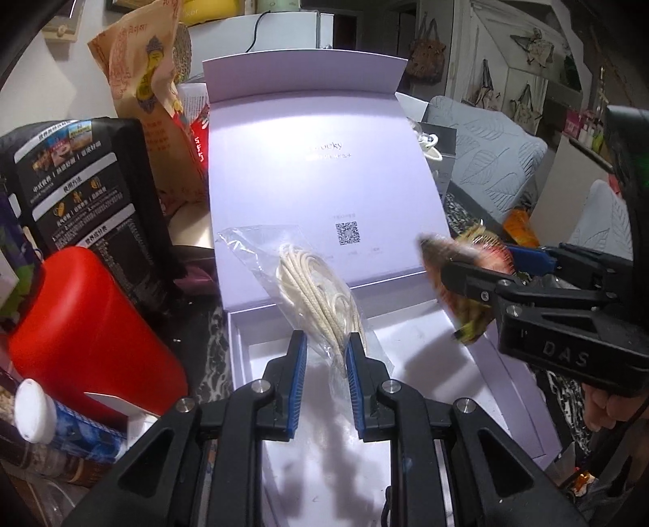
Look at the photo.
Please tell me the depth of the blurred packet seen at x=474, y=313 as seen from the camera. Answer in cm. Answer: 13.0
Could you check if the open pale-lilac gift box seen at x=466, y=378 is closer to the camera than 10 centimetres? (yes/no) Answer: No
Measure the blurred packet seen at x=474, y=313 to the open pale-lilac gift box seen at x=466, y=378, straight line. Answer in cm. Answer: 11.3
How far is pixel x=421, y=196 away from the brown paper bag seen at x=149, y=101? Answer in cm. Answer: 26.0
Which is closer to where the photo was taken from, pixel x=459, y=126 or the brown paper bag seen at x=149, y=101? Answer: brown paper bag seen at x=149, y=101
